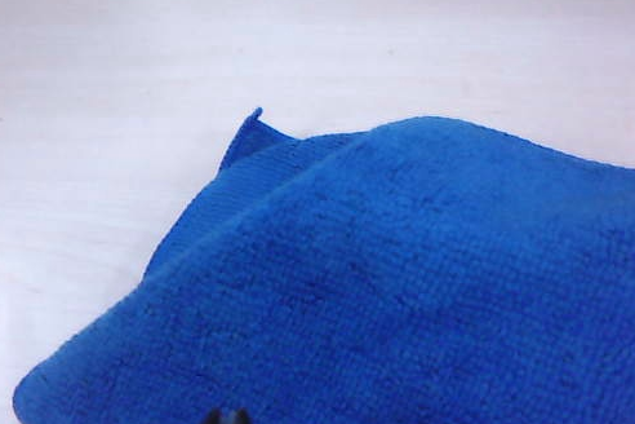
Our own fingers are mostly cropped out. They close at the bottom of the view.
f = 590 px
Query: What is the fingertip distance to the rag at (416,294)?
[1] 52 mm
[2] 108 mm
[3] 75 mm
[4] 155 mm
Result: 1
